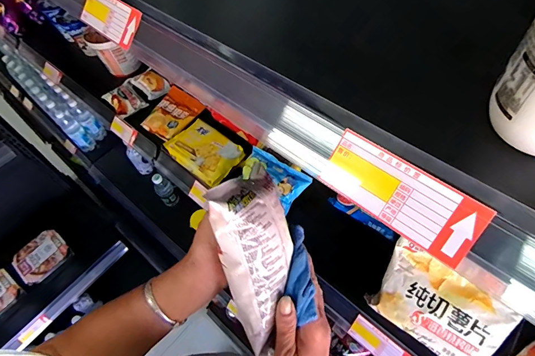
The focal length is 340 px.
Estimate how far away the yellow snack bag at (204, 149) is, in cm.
67.1
